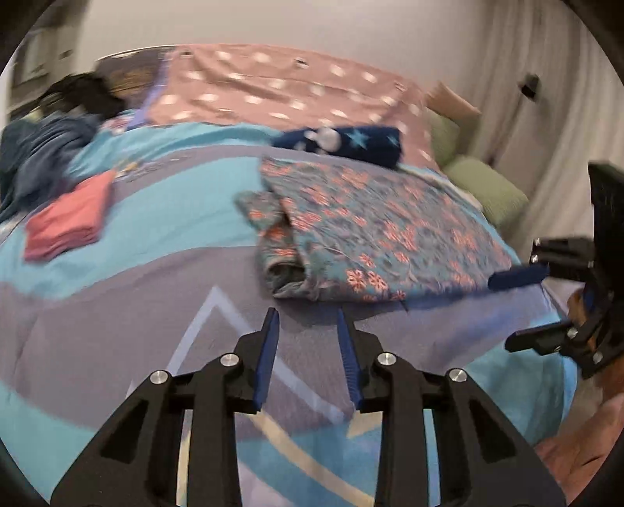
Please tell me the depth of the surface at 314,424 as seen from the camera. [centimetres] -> 11.4 centimetres
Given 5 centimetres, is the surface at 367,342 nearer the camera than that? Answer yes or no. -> no
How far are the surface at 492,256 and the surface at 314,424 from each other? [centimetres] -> 40.0 centimetres
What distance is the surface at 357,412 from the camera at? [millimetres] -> 121 millimetres
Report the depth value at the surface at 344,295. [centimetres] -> 17.4 centimetres
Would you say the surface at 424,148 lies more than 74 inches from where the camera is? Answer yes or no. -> no
